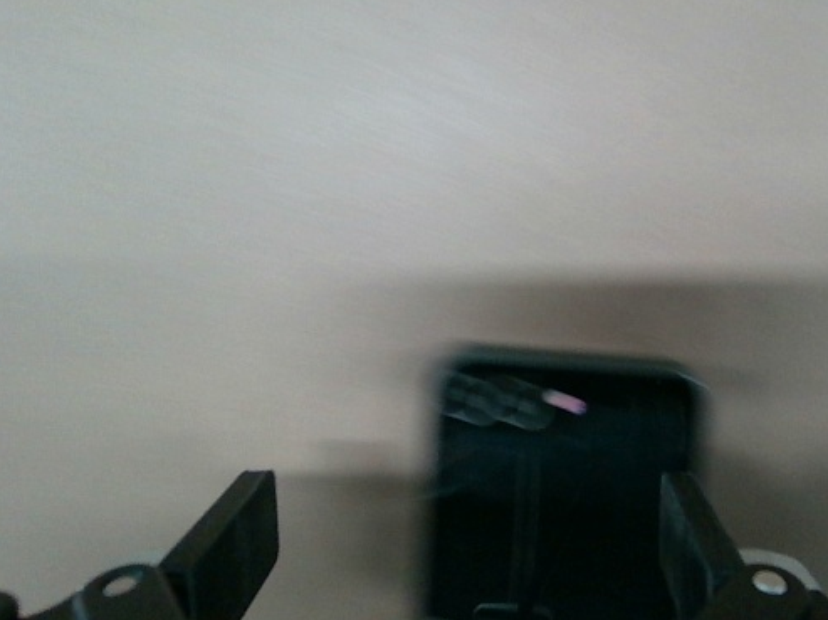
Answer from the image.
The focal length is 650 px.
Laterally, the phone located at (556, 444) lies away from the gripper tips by 22 millimeters right.
